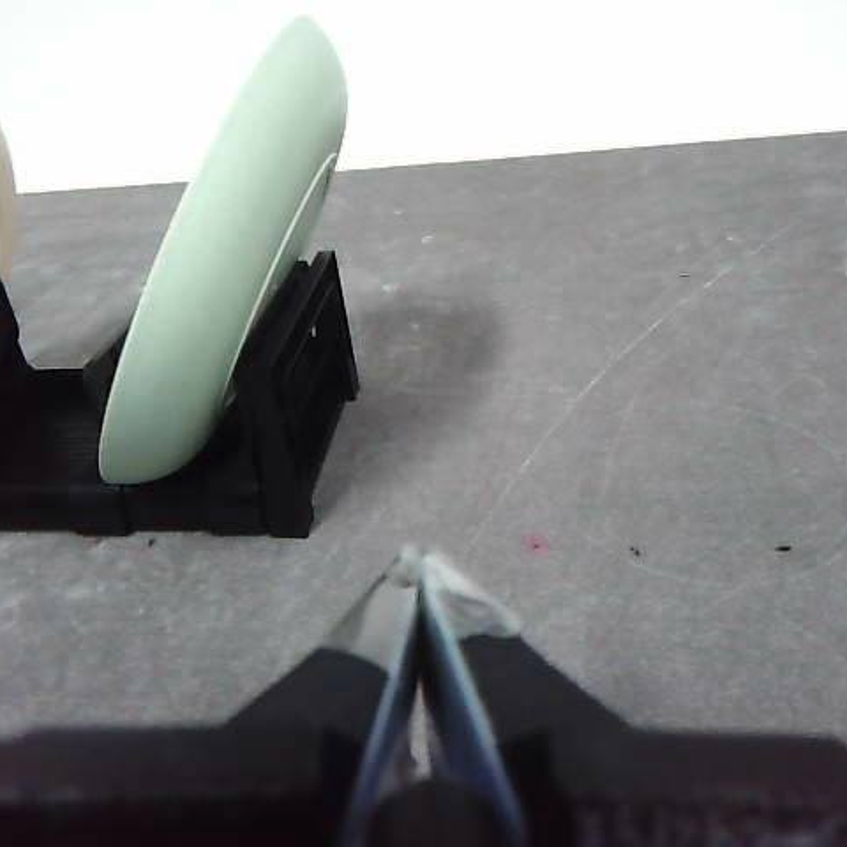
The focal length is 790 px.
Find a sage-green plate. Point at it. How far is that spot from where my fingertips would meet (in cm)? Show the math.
Where the fingertips would meet: pixel (421, 574), depth ≈ 13.4 cm
Sage-green plate: pixel (244, 219), depth ≈ 24.2 cm
Forward = object depth - fingertip depth = 24.2 - 13.4 = 10.8 cm
Right of the fingertips ≈ -5.4 cm
Down from the fingertips ≈ -8.7 cm
Total distance = sqrt(forward^2 + right^2 + down^2) = sqrt(10.8^2 + (-5.4)^2 + (-8.7)^2) = 14.9 cm
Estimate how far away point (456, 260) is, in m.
0.552
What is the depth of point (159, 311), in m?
0.234
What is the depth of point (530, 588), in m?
0.289
